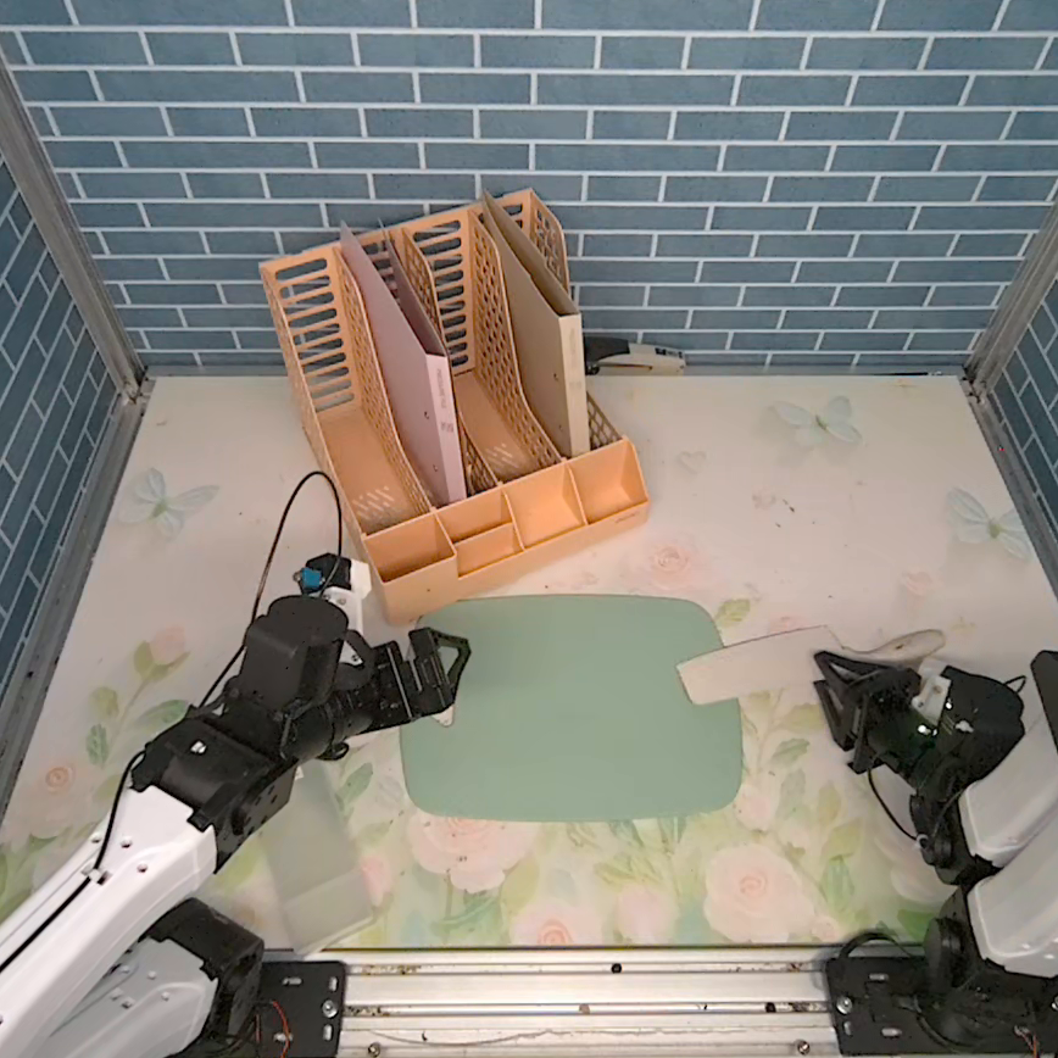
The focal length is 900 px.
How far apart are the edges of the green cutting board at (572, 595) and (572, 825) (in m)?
0.248
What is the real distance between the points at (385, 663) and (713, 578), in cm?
45.9
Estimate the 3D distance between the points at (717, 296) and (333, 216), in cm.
50.0
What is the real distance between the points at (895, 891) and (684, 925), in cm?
19.9
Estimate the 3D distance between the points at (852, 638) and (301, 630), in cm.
63.2
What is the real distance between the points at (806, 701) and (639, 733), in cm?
18.1
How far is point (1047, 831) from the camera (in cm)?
58.5
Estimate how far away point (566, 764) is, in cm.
89.3
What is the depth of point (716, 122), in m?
0.986
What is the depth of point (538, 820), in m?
0.855
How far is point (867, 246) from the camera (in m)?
1.121
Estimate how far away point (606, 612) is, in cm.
101.0
